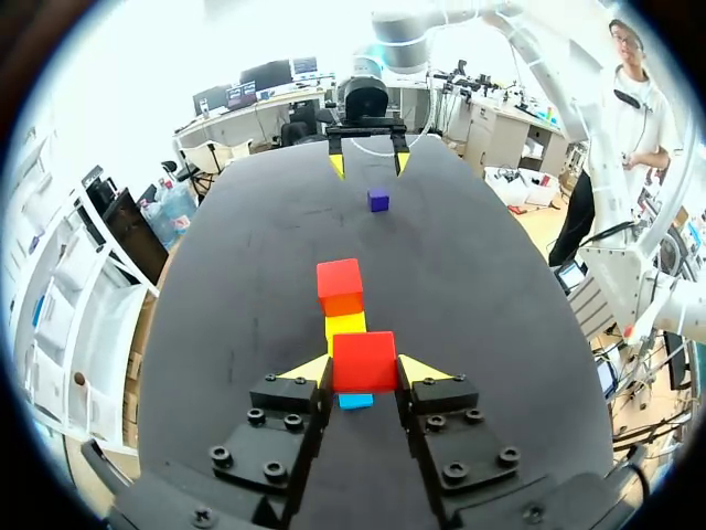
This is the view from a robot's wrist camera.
Between pixel (x=423, y=152) and pixel (x=171, y=320), the more distant from the lens is pixel (x=423, y=152).
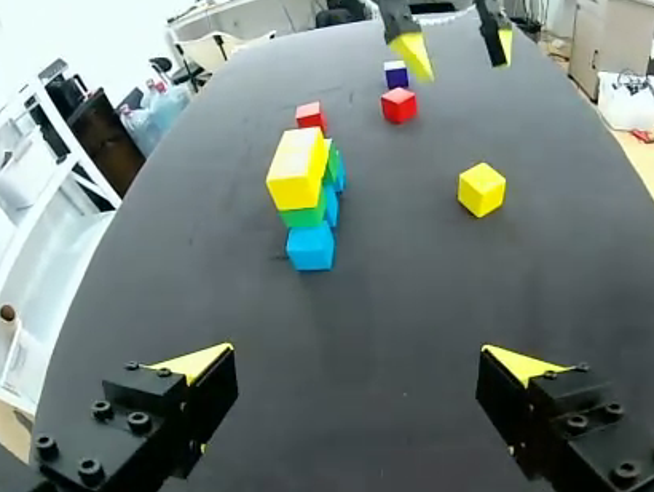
Between pixel (x=482, y=138) and pixel (x=508, y=205), the more distant from the lens is pixel (x=482, y=138).
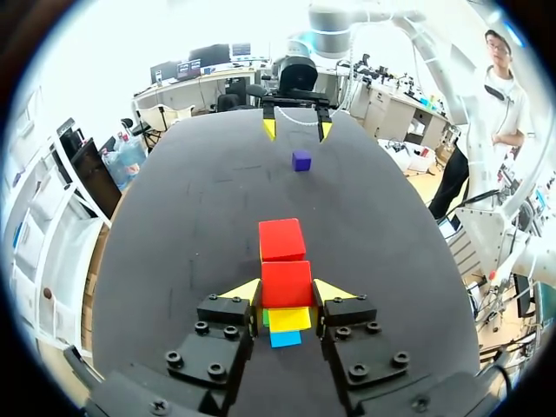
Between pixel (x=163, y=126) and pixel (x=292, y=299), the more distant from the lens is pixel (x=163, y=126).
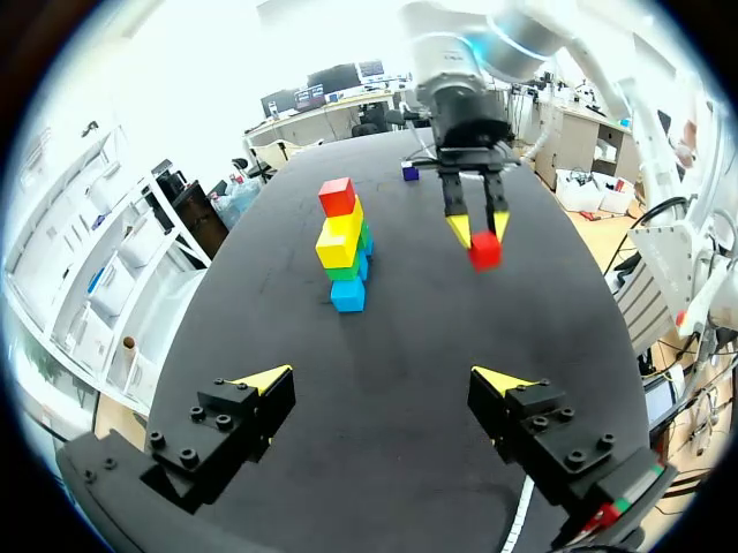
Between pixel (x=460, y=448) and pixel (x=358, y=309), the more distant from the lens is pixel (x=358, y=309).
